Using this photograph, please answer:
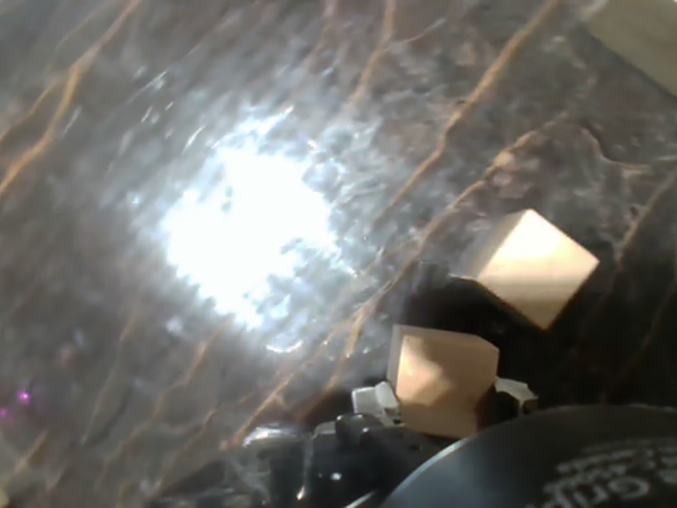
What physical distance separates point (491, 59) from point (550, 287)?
9.3cm

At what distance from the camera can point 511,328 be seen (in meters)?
0.249

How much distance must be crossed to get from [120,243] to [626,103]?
0.204 meters

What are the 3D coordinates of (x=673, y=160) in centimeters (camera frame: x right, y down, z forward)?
(12.9, -3.6, 25.0)

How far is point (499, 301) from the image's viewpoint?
0.223m

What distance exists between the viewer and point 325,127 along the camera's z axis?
250 mm

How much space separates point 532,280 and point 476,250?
3.2cm

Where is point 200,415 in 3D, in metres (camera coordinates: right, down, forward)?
(-0.054, 0.063, 0.250)

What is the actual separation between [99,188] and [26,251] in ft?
0.125

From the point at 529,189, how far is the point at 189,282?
0.138 metres

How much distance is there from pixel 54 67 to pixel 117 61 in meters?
0.025

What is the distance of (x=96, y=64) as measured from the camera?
0.822ft

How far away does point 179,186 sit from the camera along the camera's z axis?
250 mm

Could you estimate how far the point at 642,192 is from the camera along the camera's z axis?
25.0cm

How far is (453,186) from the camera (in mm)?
250

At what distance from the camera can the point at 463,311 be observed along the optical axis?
0.819 ft

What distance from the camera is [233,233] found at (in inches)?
9.86

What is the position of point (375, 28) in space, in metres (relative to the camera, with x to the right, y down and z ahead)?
(0.015, -0.087, 0.250)
